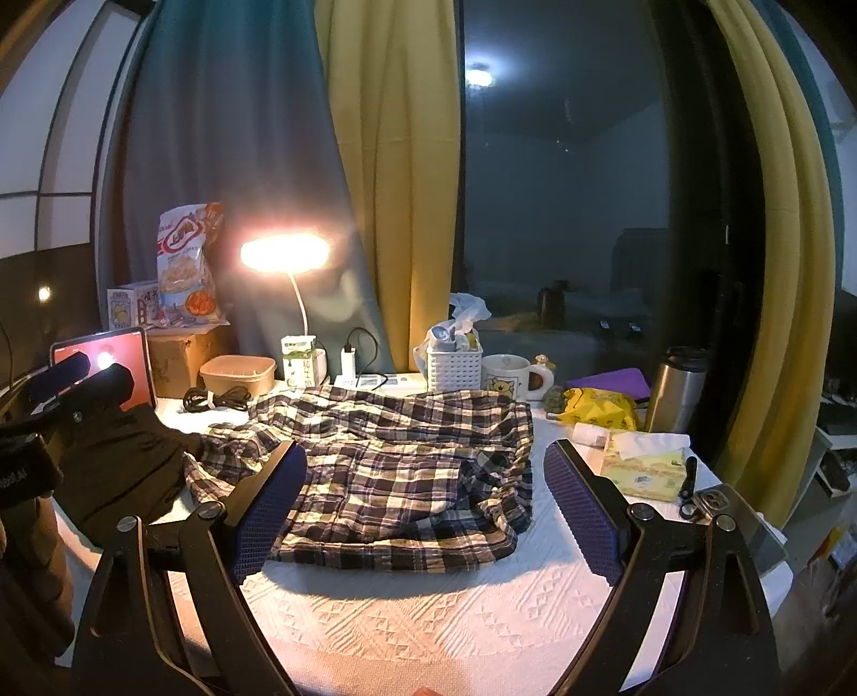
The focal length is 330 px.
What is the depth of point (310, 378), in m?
0.649
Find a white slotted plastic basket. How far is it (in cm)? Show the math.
Location: (450, 370)
Edges: (427, 370), (481, 370)
Span in the image = 481 − 427 = 54 px
Physical span ≈ 9.6 cm
Depth = focal length × physical span / span in the image = 330 × 9.6 / 54 = 58.7 cm
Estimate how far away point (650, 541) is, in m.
0.053
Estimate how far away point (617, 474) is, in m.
0.313
